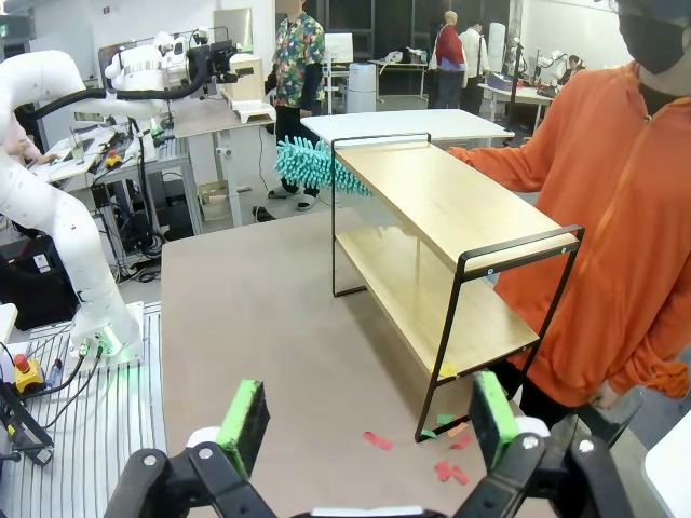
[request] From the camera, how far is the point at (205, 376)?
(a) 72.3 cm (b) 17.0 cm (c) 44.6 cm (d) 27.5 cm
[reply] (a)
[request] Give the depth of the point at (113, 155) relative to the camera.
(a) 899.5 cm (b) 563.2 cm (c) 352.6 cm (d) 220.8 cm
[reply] (d)
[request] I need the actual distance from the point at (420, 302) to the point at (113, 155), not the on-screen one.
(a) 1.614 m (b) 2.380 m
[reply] (b)
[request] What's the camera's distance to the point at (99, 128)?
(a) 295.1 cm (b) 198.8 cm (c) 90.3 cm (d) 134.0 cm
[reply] (a)
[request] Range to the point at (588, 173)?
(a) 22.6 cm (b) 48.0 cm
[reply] (b)
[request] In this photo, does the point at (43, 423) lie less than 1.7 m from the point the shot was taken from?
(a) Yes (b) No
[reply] (a)
